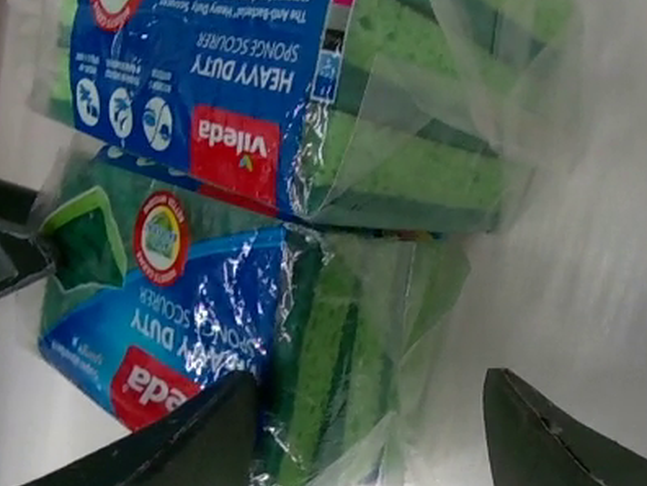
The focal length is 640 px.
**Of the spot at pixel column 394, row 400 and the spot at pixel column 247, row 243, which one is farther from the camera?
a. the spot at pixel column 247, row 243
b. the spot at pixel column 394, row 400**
b

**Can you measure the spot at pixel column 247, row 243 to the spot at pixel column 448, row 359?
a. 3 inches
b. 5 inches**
a

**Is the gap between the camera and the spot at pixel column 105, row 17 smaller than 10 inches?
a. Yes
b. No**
a

